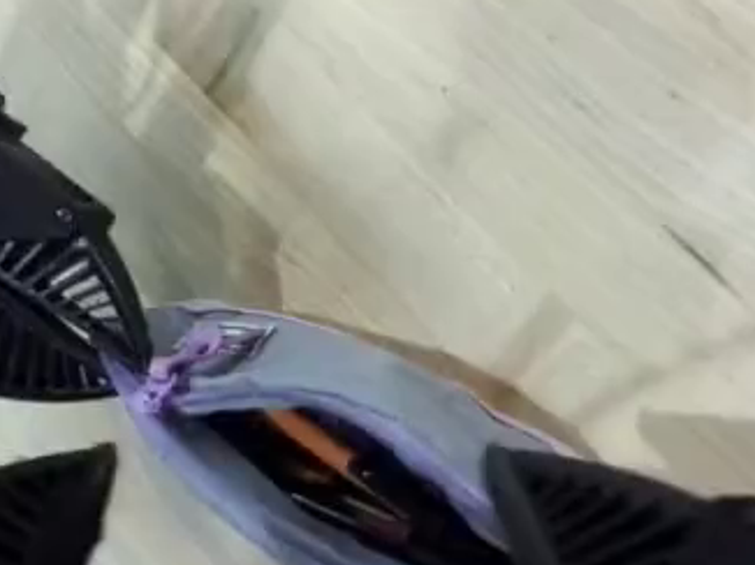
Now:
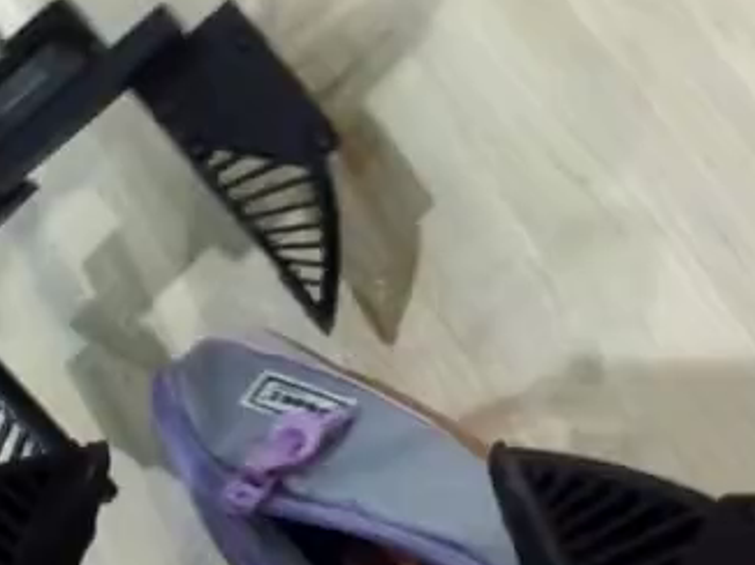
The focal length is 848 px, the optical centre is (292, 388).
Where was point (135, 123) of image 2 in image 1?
[72, 151]
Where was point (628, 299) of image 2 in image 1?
[505, 185]
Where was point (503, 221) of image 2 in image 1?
[381, 145]
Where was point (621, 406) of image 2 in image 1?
[522, 287]
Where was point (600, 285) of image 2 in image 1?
[478, 179]
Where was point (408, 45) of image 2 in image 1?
[268, 12]
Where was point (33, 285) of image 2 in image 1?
hidden
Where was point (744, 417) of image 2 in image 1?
[637, 268]
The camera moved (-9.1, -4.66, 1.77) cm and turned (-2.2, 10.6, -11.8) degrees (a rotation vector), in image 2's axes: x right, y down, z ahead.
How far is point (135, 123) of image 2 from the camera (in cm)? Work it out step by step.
Match in image 1: (72, 151)
Lens distortion: small
Corrected for the turn = (72, 151) rotated by (2.2, -10.6, 11.8) degrees = (-46, 39)
Parallax in x = -46 − 135 = -181 px
Pixels from centre = -46 − 292 = -338 px
Depth = (focal length × move right − pixels from centre × move ahead) / parallax = (848 × (-9.1) − (-338) × 1.77) / (-181) = (-7716.8 − (-598.26)) / (-181) = -7118.54 / (-181) = 39.3 cm
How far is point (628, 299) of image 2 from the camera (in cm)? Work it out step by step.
Match in image 1: (505, 185)
Lens distortion: small
Corrected for the turn = (505, 185) rotated by (2.2, -10.6, 11.8) degrees = (385, 189)
Parallax in x = 385 − 628 = -243 px
Pixels from centre = 385 − 292 = 93 px
Depth = (focal length × move right − pixels from centre × move ahead) / parallax = (848 × (-9.1) − 93 × 1.77) / (-243) = (-7716.8 − 164.61) / (-243) = -7881.41 / (-243) = 32.4 cm
